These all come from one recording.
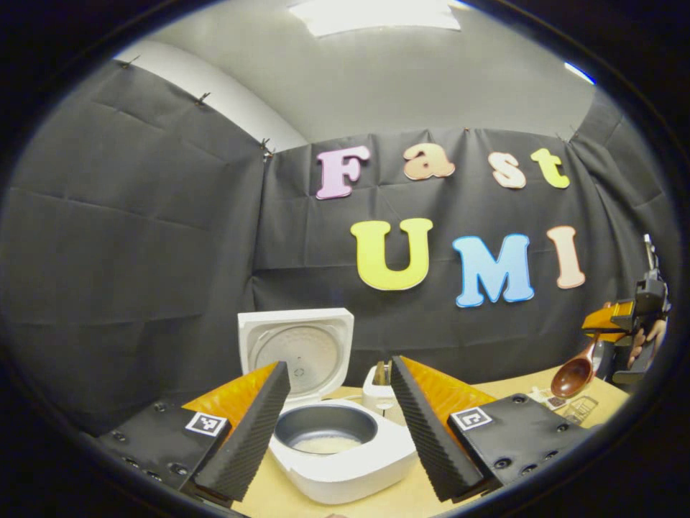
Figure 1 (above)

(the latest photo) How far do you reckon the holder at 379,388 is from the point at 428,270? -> 567 mm
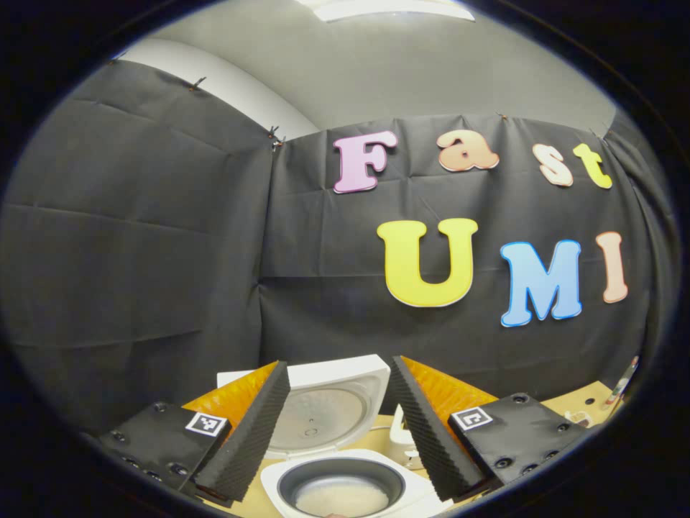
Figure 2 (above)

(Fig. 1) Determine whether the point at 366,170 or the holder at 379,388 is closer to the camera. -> the holder at 379,388
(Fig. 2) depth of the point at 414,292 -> 749 mm
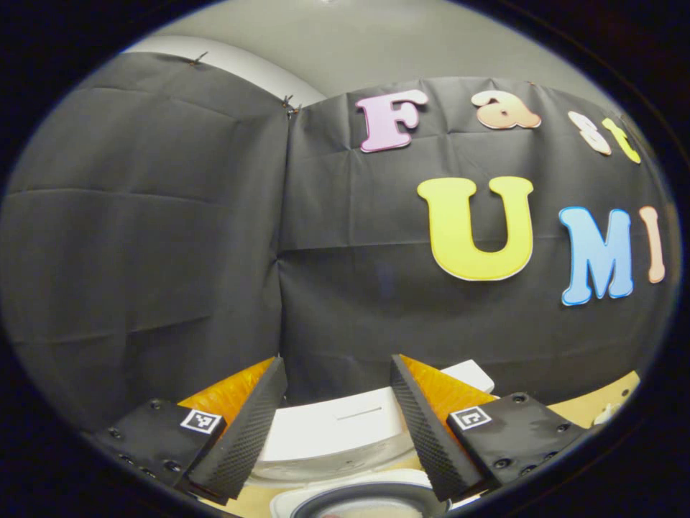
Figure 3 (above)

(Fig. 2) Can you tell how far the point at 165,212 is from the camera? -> 598 mm
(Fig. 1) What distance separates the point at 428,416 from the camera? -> 72 mm
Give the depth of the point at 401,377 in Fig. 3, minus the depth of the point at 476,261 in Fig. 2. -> -578 mm
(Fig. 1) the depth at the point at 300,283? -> 1072 mm
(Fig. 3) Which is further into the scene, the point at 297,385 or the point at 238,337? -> the point at 297,385
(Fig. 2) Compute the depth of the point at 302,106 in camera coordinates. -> 2399 mm
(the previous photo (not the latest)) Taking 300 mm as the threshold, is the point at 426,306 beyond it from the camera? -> yes
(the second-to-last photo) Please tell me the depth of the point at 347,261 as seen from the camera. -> 877 mm
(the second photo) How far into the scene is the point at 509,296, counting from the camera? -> 622 mm
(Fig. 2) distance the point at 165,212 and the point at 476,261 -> 1087 mm
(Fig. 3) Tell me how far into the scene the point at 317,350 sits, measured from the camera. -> 793 mm
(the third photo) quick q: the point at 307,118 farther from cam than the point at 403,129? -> yes
